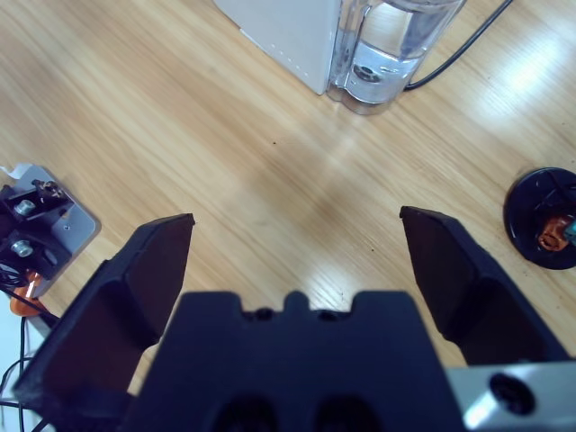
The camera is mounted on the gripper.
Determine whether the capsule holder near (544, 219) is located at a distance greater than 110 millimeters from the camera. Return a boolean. True
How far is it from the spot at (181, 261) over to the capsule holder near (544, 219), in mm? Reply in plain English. It's about 347 millimeters.
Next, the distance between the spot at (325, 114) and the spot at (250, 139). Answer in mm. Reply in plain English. Around 89 millimeters.
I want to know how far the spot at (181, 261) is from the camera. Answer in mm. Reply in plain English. It's about 107 millimeters away.
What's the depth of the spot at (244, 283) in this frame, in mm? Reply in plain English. 287 millimeters from the camera.
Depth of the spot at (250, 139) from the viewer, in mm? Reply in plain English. The depth is 300 millimeters.
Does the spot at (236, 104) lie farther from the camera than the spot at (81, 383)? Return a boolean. True
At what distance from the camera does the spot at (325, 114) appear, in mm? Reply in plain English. 302 millimeters or so.
